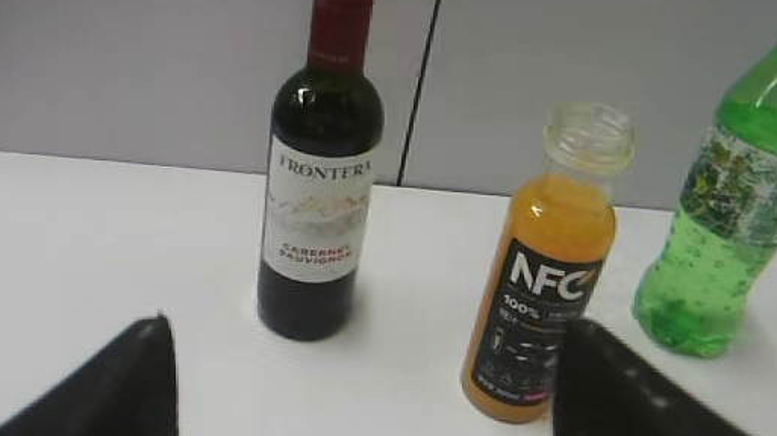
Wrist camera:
What does the juice bottle near 558,229 measure across?
1: 22.3 cm
2: 10.5 cm
3: 5.0 cm
Answer: 3
longest dimension the juice bottle near 558,229
1: 18.3 cm
2: 33.7 cm
Answer: 1
How far from the camera would you say the juice bottle near 558,229 is?
1: 35.4 cm
2: 153.4 cm
3: 73.7 cm
4: 319.5 cm
Answer: 1
